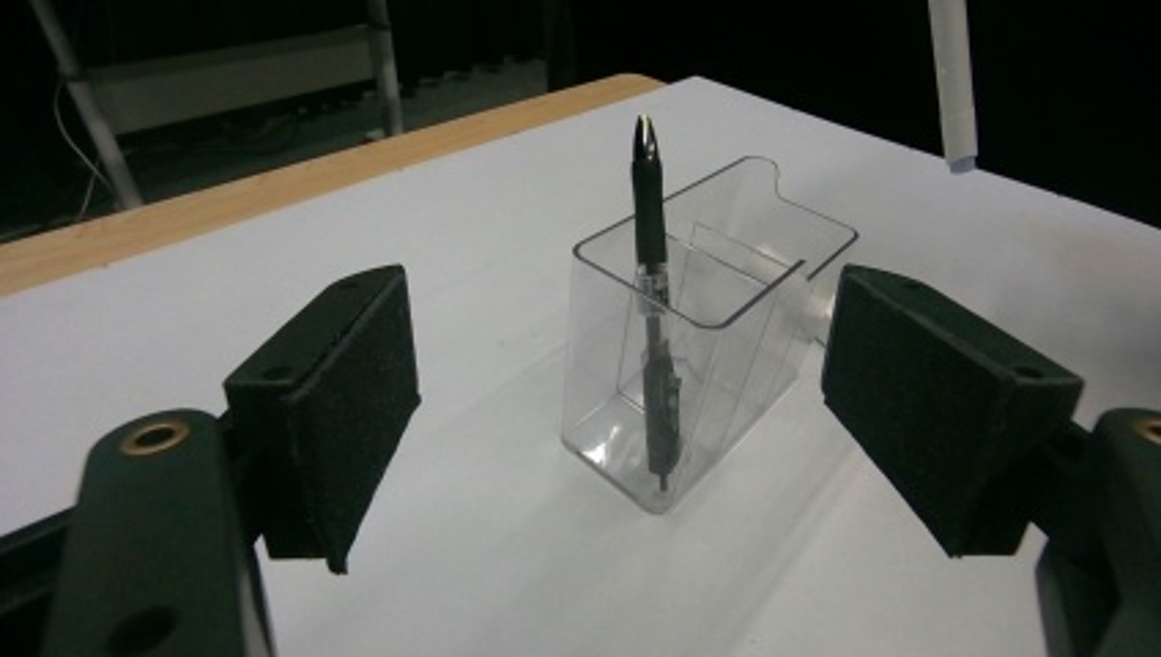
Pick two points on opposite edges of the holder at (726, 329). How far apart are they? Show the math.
Real size ≈ 15.3 cm
Edge pixels: (571, 450), (781, 198)
Size in the image = √((781 - 571)² + (450 - 198)²) = 328 px
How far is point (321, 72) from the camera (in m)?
1.690
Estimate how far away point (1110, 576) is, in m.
0.064
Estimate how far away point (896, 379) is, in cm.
9.2
